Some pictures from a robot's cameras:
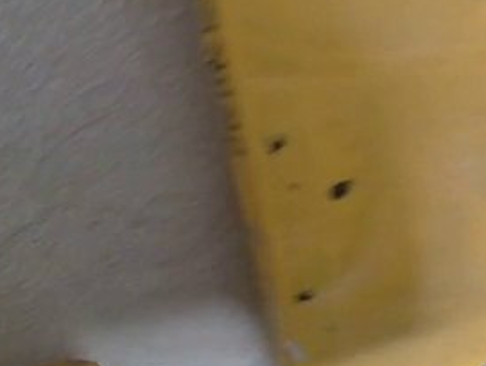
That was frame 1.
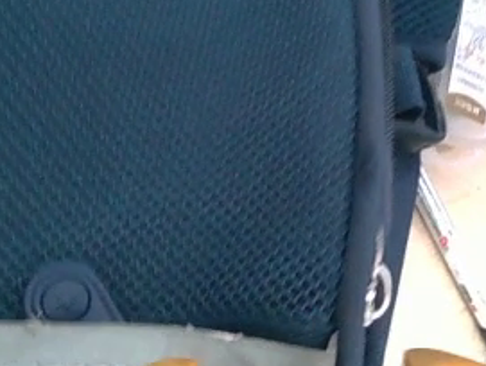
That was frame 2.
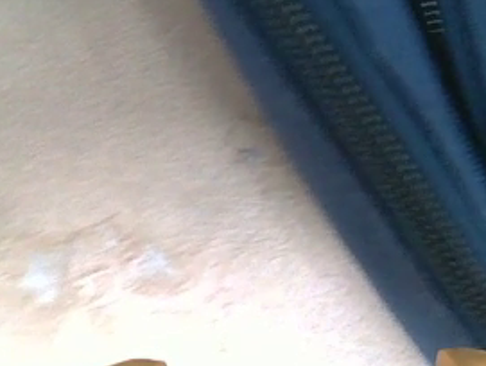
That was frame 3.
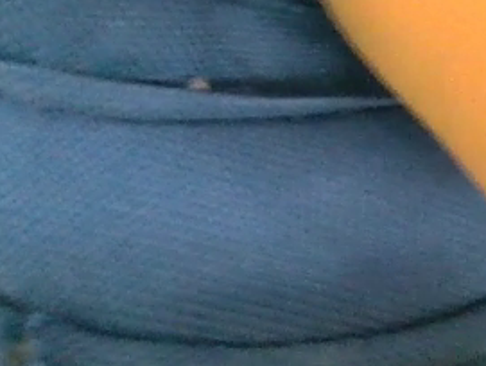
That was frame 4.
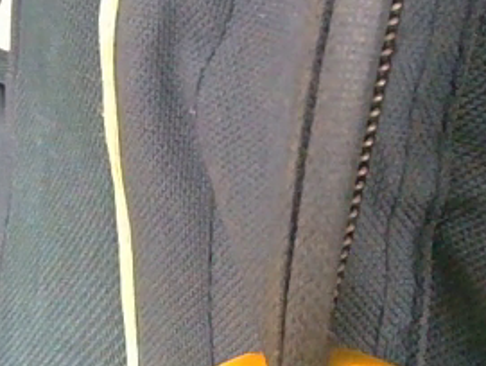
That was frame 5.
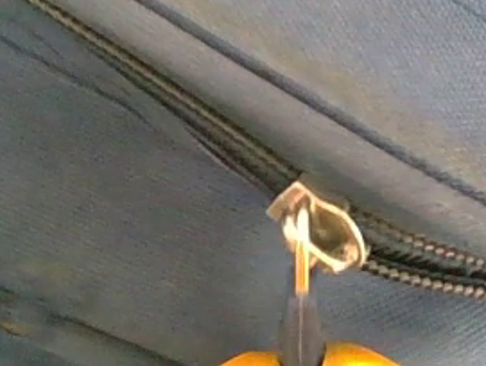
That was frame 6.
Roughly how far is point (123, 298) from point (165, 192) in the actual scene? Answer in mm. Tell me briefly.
21 mm or so.

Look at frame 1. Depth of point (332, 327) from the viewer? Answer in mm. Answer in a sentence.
The depth is 102 mm.

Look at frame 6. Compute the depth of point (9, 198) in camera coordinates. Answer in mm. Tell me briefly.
Approximately 123 mm.

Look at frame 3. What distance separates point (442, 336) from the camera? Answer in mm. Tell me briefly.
118 mm.

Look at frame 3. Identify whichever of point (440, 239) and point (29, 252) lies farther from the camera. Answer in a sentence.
My answer is point (29, 252).

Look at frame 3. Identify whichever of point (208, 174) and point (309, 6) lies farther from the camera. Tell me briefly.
Looks like point (208, 174).

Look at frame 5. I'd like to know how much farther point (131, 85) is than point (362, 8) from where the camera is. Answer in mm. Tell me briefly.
Roughly 55 mm farther from the camera.

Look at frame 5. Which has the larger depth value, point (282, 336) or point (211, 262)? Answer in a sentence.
Point (211, 262) lies farther out.

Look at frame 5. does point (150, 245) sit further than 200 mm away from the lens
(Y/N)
N

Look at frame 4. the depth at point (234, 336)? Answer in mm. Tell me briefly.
Around 69 mm.

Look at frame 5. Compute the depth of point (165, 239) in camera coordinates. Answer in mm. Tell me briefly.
Depth: 121 mm.

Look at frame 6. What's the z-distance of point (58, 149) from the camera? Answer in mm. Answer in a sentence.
I'd say 122 mm.

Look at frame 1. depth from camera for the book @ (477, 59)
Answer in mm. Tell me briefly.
Looks like 88 mm.

